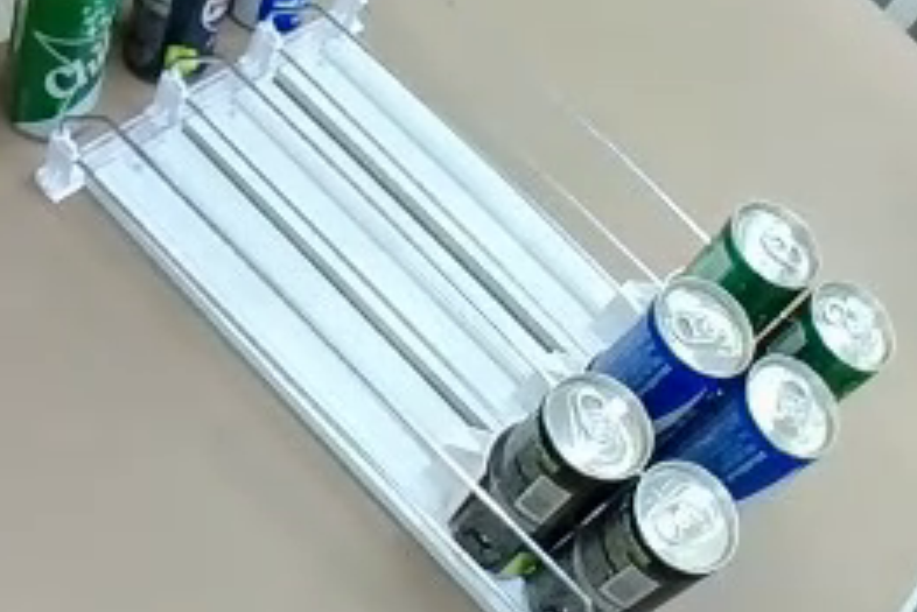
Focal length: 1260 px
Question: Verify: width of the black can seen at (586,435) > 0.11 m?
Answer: No

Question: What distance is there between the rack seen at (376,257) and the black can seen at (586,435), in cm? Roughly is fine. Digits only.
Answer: 21

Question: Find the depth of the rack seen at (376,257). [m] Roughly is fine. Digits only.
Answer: 0.69

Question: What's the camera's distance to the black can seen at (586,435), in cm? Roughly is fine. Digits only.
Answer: 53

